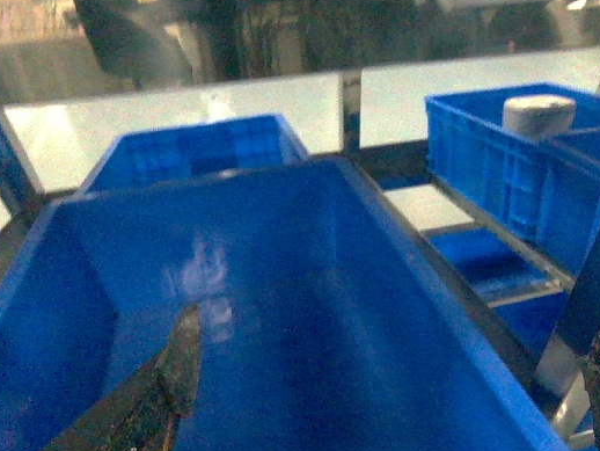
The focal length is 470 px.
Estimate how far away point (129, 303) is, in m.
0.615
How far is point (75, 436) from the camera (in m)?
0.070
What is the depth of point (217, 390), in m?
0.511
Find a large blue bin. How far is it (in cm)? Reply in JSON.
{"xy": [355, 399], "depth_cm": 48.7}
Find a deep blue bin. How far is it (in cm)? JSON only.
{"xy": [141, 160], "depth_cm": 92.9}
